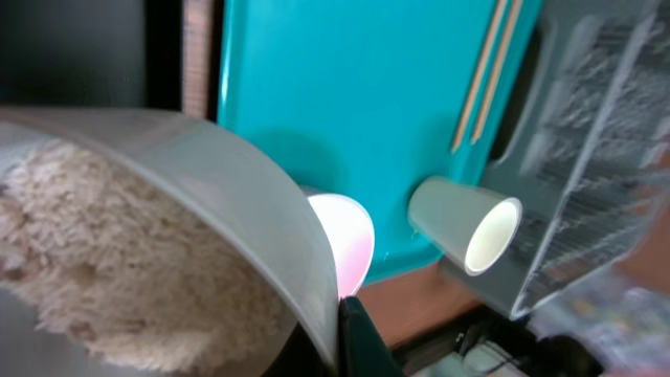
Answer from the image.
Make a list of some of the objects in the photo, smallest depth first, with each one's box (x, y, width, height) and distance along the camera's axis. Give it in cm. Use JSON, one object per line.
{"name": "pink cup", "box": [307, 193, 68, 105], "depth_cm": 25.3}
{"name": "turquoise tray", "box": [218, 0, 322, 283], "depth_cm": 27.0}
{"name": "white cup", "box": [408, 177, 114, 99], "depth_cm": 29.1}
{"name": "gray dish rack", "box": [441, 0, 229, 318], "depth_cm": 31.8}
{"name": "wooden chopstick", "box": [451, 0, 57, 153], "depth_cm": 32.7}
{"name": "wooden chopstick", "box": [470, 0, 53, 145], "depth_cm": 33.0}

